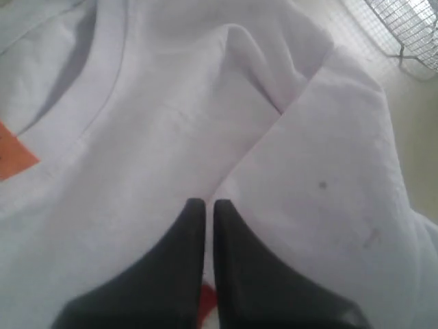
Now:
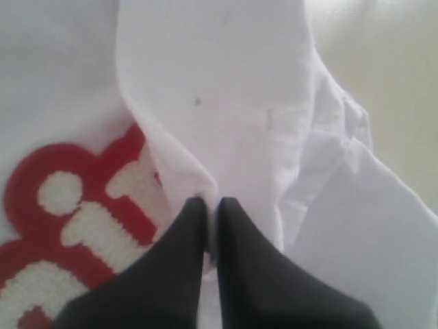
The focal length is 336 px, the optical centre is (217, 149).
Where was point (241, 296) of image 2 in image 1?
on the gripper
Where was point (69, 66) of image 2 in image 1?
hidden
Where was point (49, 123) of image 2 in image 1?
hidden
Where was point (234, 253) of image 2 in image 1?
on the gripper
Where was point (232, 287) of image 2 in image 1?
on the gripper
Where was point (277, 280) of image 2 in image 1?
on the gripper
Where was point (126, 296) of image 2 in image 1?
on the gripper
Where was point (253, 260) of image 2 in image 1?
on the gripper
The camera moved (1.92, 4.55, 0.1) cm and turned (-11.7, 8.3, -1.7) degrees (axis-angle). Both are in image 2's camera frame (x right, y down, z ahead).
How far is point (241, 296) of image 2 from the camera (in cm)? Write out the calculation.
In image 1: it moves with the camera, so can't triangulate
Estimated depth ≈ 5.9 cm
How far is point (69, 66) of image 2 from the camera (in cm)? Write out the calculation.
In image 1: hidden, so can't triangulate
Estimated depth ≈ 14.6 cm
